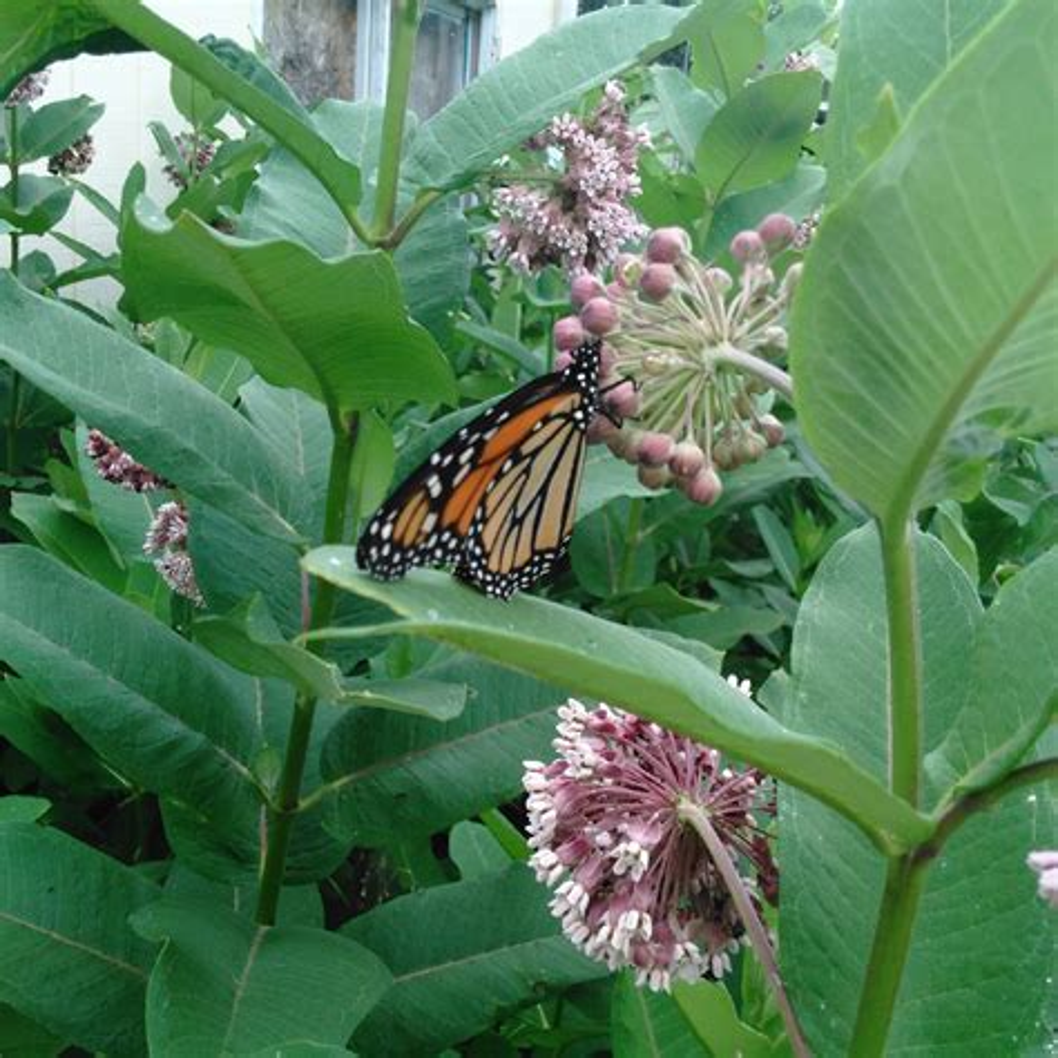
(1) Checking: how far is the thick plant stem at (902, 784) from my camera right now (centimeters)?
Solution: 46.1
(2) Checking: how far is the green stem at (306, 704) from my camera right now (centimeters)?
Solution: 64.5
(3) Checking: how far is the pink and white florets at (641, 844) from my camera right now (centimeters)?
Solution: 52.9
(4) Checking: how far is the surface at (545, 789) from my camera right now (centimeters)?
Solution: 55.6
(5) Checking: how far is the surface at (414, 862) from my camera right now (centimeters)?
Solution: 77.4
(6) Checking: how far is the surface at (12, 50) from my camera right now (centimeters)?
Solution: 62.7
